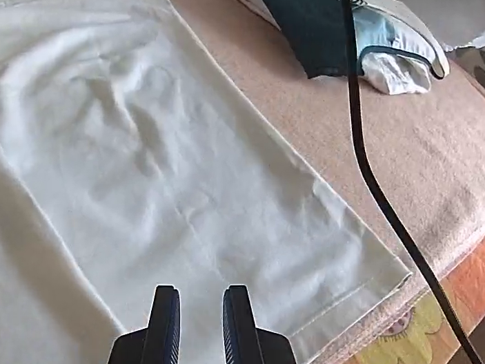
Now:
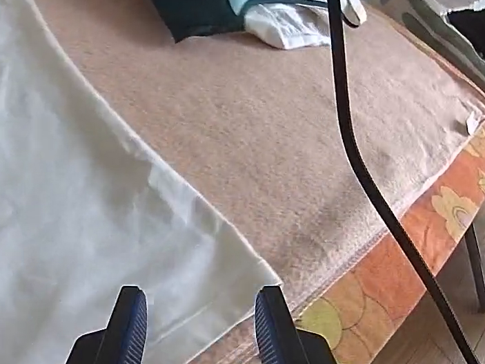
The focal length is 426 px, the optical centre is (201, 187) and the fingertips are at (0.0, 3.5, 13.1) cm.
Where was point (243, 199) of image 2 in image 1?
[372, 213]
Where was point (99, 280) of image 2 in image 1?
[284, 260]
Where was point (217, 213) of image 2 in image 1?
[361, 220]
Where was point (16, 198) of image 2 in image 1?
[210, 190]
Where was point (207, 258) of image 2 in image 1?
[357, 252]
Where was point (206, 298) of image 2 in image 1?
[361, 279]
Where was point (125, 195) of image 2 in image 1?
[294, 198]
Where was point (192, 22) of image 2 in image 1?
[322, 63]
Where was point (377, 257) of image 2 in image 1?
[463, 270]
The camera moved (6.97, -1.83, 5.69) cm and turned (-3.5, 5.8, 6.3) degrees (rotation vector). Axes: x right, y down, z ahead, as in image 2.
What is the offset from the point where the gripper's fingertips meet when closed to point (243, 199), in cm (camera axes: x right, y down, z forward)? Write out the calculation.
Match in image 1: (372, 213)
Lens distortion: too large to triangulate
Depth ~ 23.7 cm
Right of the camera = (x - centre x) * depth / focal length = (243 - 201) * 23.7 / 426 = 2.3 cm
Down from the camera = (y - centre y) * depth / focal length = (199 - 187) * 23.7 / 426 = 0.7 cm
Offset = (right, down, depth) - fingertips = (2.3, 0.7, 23.7) - (0.0, 3.5, 13.1) = (2.3, -2.8, 10.6) cm
Between the fingers? no
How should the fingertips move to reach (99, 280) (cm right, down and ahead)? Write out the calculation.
Match in image 1: (284, 260)
Lens distortion: small
Corrected for the turn = (284, 260) rotated by (3.5, -5.8, -6.3) degrees = (245, 226)
Parallax in x = 245 - 99 = 146 px
Pixels from centre = 245 - 201 = 44 px
Depth = (focal length * move right - pixels from centre * move ahead) / parallax = (426 * 6.97 - 44 * 5.69) / 146 = (2969.22 - 250.36) / 146 = 2718.86 / 146 = 18.6 cm
Right of the camera ~ -4.7 cm
Down from the camera ~ 4.2 cm
Offset = (right, down, depth) - fingertips = (-4.7, 4.2, 18.6) - (0.0, 3.5, 13.1) = (-4.7, 0.7, 5.5) cm
Between the fingers? no
